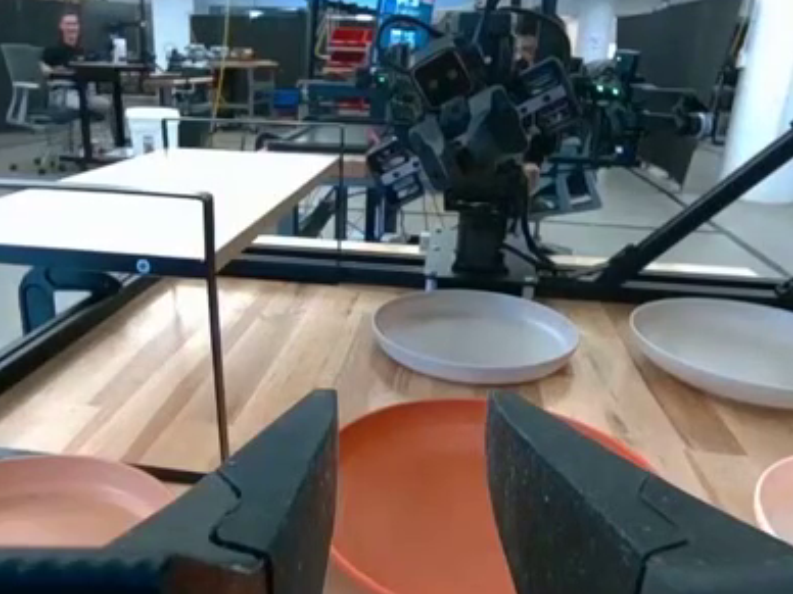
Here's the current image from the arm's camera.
Which half of the photo, right or left, would you crop off to keep the part of the tan plate near (39, 501)?
Right.
Gust hitting the tan plate near (39, 501) on its outward-facing side: would it move left or right in the photo?
Right.
